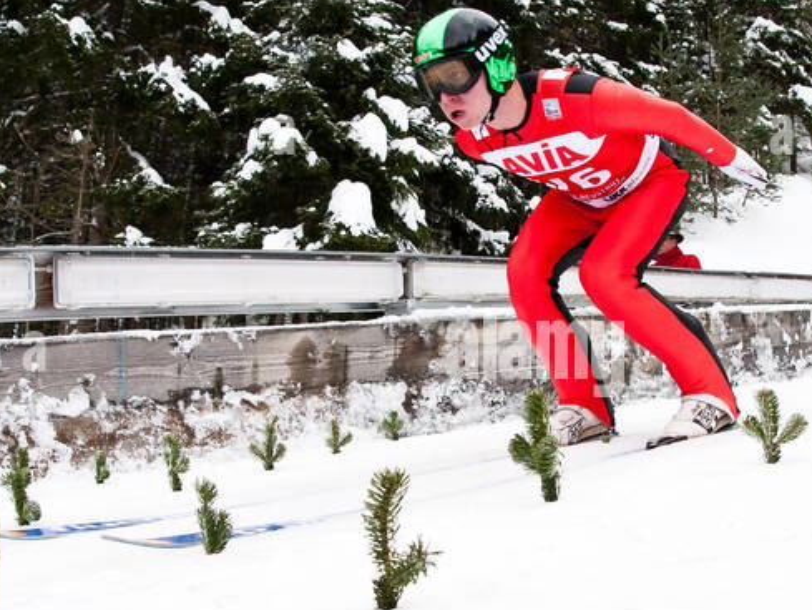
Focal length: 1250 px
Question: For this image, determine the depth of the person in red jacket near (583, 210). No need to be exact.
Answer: Roughly 3.9 m from the viewpoint.

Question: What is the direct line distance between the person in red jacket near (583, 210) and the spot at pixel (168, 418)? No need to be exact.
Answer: About 1.4 m.

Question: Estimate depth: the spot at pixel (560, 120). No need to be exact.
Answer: Roughly 3.5 m.

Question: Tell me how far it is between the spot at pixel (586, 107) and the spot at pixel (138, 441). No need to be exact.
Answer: Somewhere around 1.7 m.

